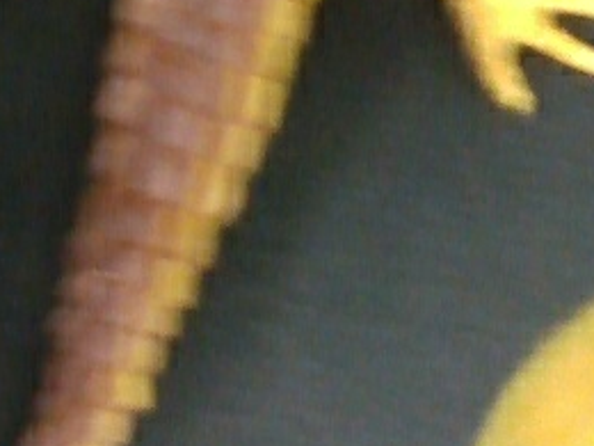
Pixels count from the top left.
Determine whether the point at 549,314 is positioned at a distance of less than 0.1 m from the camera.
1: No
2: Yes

1

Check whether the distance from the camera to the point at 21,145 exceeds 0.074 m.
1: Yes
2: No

1

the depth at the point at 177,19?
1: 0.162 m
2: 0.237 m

1

